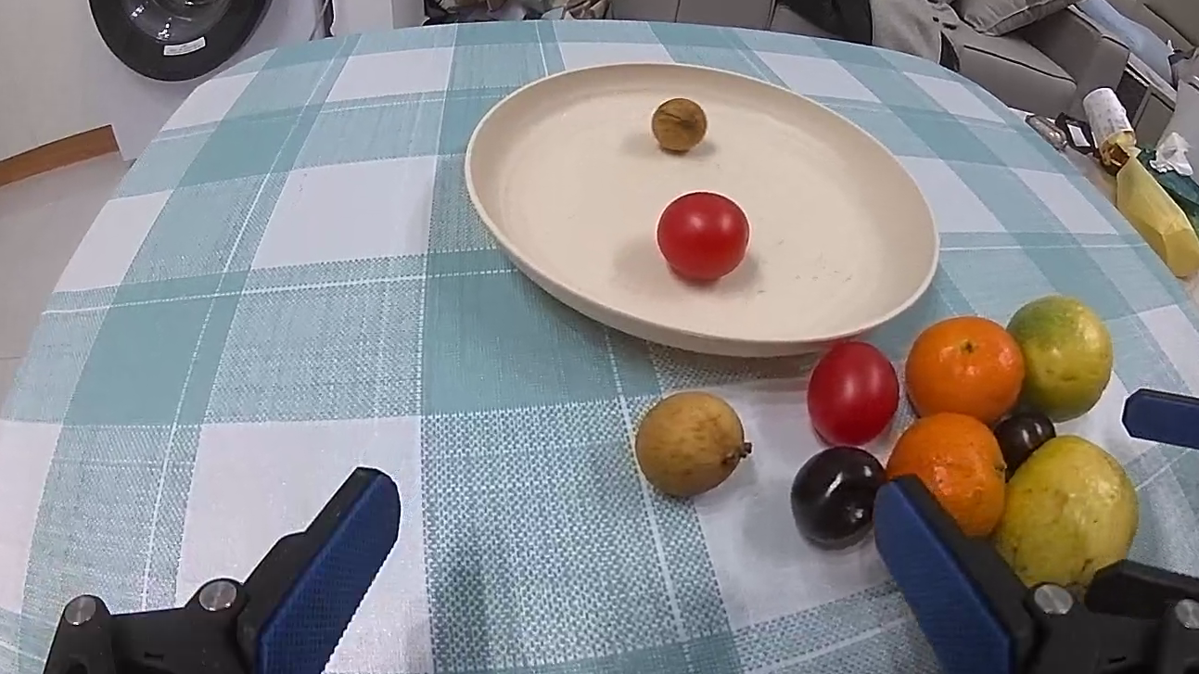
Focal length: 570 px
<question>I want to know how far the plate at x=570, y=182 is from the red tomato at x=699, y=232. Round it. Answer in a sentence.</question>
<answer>The real-world distance between the plate at x=570, y=182 and the red tomato at x=699, y=232 is approximately 7 cm.</answer>
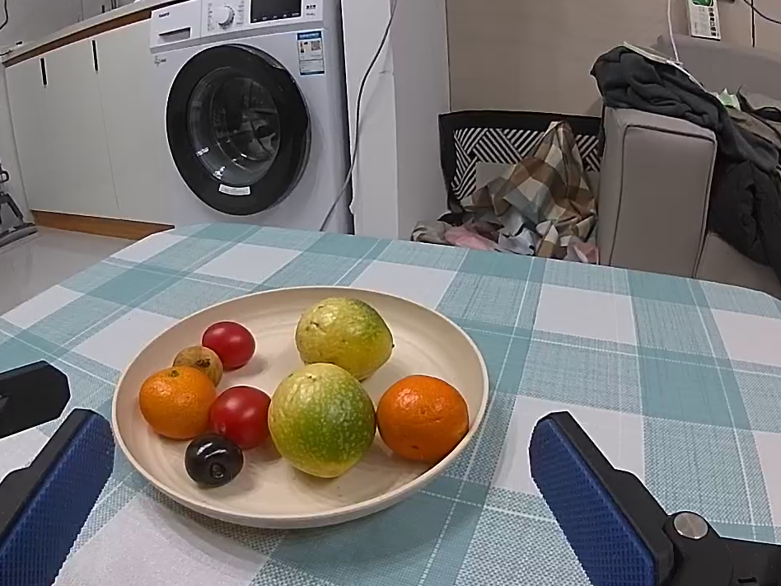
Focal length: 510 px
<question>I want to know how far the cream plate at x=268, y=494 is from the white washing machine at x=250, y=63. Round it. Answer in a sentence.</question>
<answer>The real-world distance between the cream plate at x=268, y=494 and the white washing machine at x=250, y=63 is approximately 119 cm.</answer>
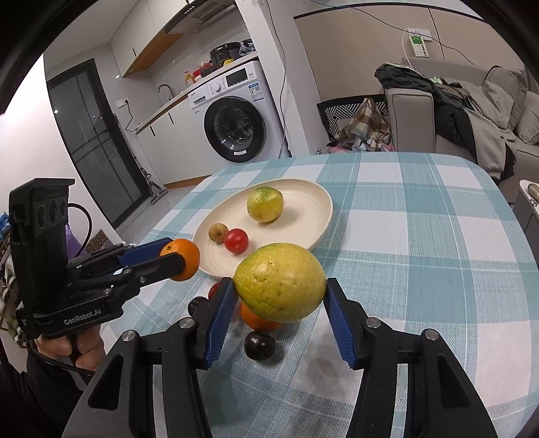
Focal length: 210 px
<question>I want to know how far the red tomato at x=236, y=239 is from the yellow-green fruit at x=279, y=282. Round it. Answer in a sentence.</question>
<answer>The real-world distance between the red tomato at x=236, y=239 and the yellow-green fruit at x=279, y=282 is approximately 16 cm.</answer>
